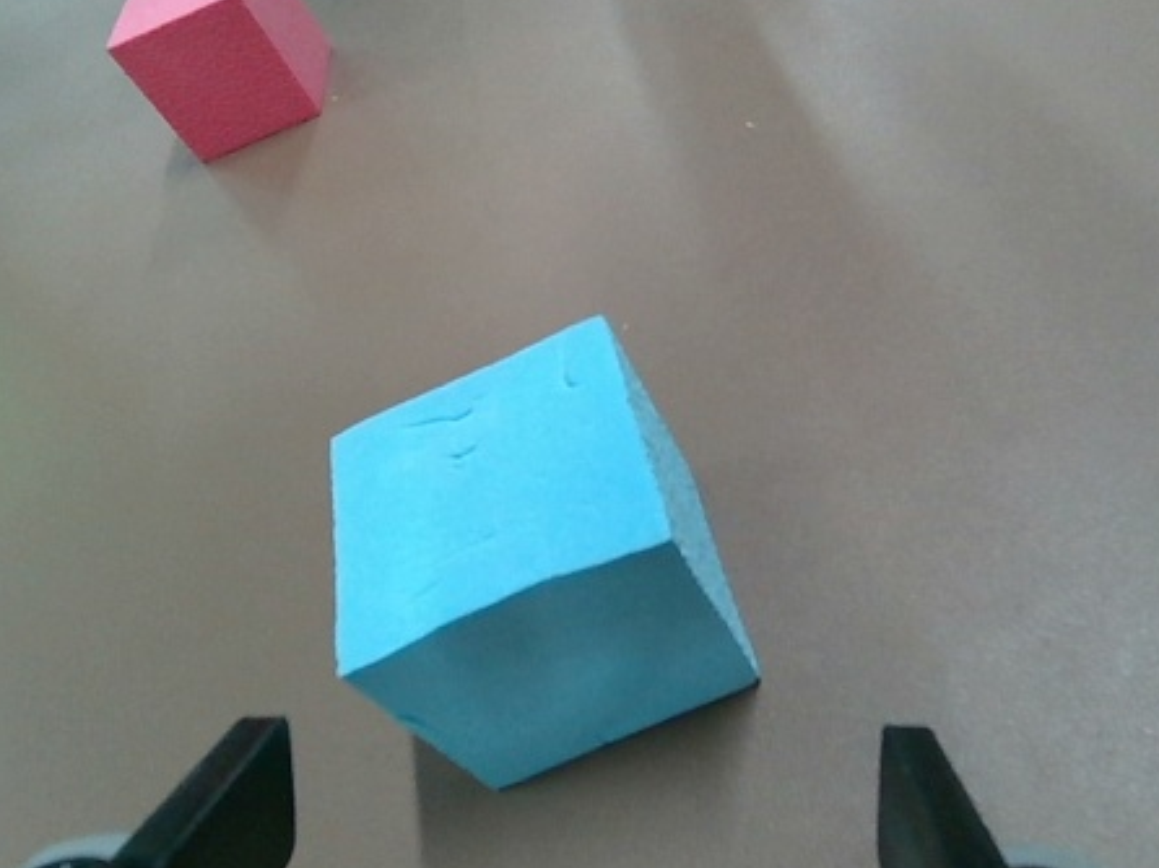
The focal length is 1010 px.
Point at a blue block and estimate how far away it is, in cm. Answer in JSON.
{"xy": [536, 609], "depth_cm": 17.7}
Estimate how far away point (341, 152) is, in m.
0.407
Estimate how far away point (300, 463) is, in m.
0.299
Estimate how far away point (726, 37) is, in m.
0.367
